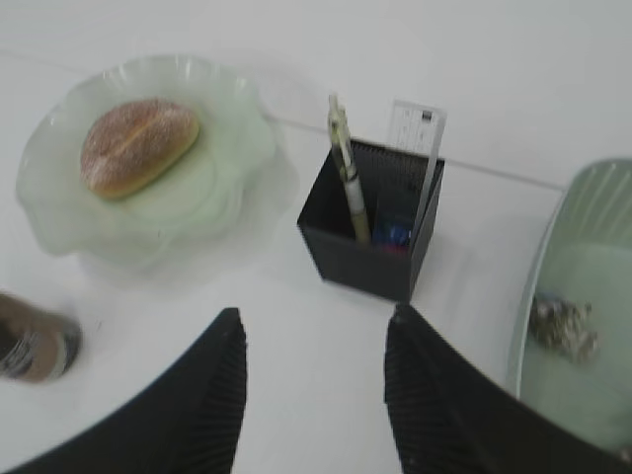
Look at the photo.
Input: Distance of the spot at (21,48) from the lens? Roughly is fine. Spell it out.
Output: Five hundred seventy-four millimetres
Input: Depth of the spot at (547,429) from the viewer? Roughly is fine. Spell it out.
Output: Sixty-nine millimetres
Input: distance camera the spot at (611,47)
Roughly is fine. Spell it out.
Output: Four hundred forty-eight millimetres
Input: Roughly how much farther back than the spot at (493,335) is the spot at (425,64)? Roughly is fine. Spell it out.
Output: One hundred twenty-five millimetres
Input: What's the z-distance of the spot at (515,59) from the camera? Roughly is fine. Spell it out.
Output: Four hundred fifty-nine millimetres
